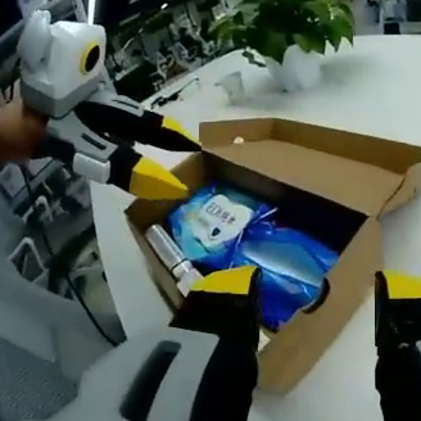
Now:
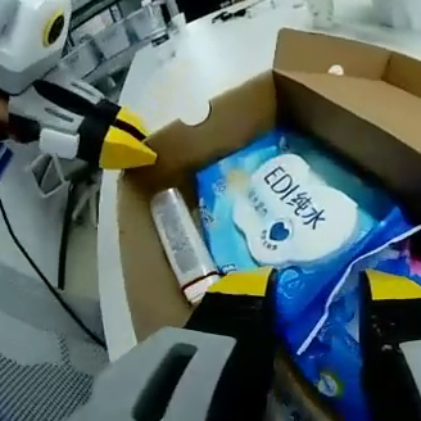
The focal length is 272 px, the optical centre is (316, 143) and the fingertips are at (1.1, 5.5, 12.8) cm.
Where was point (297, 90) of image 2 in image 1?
[216, 158]
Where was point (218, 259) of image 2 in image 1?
[187, 254]
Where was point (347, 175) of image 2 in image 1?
[247, 197]
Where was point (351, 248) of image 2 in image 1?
[246, 227]
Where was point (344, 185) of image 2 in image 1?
[245, 202]
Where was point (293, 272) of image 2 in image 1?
[226, 249]
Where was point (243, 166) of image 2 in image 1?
[194, 207]
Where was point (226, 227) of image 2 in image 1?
[190, 239]
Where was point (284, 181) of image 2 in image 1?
[216, 209]
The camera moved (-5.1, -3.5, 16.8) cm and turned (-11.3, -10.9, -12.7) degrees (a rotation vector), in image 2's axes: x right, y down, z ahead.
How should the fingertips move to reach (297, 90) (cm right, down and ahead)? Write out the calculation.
Same point in image 1: (216, 158)
Lens distortion: too large to triangulate
Depth ≈ 20.5 cm
Right of the camera = (x − centre x) × depth / focal length = (297 − 316) × 20.5 / 272 = -1.4 cm
Down from the camera = (y − centre y) × depth / focal length = (90 − 143) × 20.5 / 272 = -4.0 cm
Offset = (right, down, depth) − fingertips = (-1.4, -4.0, 20.5) − (1.1, 5.5, 12.8) = (-2.5, -9.5, 7.7) cm
Is that point where the fingertips would close? no
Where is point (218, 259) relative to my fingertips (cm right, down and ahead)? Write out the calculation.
Same point in image 1: (187, 254)
Lens distortion: too large to triangulate
Depth ≈ 17.3 cm
Right of the camera ≈ -7.0 cm
Down from the camera ≈ 8.3 cm
Offset = (right, down, depth) − fingertips = (-7.0, 8.3, 17.3) − (1.1, 5.5, 12.8) = (-8.1, 2.8, 4.5) cm
Is that point where the fingertips would close? no
